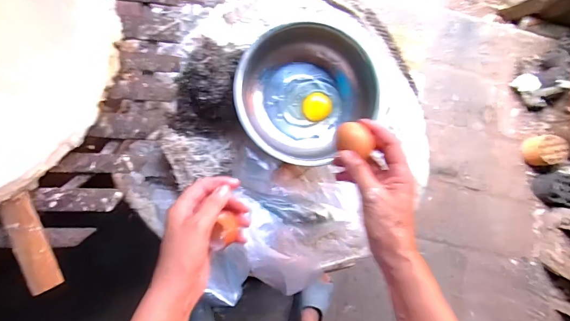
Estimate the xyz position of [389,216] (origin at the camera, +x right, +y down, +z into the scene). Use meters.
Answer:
(0.107, 0.058, 0.378)

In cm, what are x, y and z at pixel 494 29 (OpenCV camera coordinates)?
(79.1, -49.5, 138.7)

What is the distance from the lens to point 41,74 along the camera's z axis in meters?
0.363

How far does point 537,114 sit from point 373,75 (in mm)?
1185

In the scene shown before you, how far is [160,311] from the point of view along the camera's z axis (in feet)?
1.115

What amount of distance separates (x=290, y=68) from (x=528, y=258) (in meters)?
1.259

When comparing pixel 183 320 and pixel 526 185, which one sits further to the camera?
pixel 526 185

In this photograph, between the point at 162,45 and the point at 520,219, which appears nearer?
the point at 162,45

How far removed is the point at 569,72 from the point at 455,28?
391 millimetres

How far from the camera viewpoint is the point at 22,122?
35.3 cm

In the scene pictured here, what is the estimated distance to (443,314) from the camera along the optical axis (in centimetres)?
35.3

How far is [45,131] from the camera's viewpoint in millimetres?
356

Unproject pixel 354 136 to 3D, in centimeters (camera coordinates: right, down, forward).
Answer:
(7.7, -2.7, 41.1)

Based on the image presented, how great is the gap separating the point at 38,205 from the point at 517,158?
144.1cm

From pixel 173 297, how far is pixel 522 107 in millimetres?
1415

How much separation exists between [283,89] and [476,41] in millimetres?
1091

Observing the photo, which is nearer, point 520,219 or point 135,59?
point 135,59

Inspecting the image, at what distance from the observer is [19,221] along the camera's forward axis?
355 millimetres

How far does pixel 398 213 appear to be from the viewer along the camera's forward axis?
378 millimetres

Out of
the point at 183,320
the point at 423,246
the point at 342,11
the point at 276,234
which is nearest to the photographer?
the point at 183,320

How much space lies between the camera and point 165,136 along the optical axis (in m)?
0.512

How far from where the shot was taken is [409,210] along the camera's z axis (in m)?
0.382

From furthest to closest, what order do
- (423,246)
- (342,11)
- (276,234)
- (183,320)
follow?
(423,246), (342,11), (276,234), (183,320)
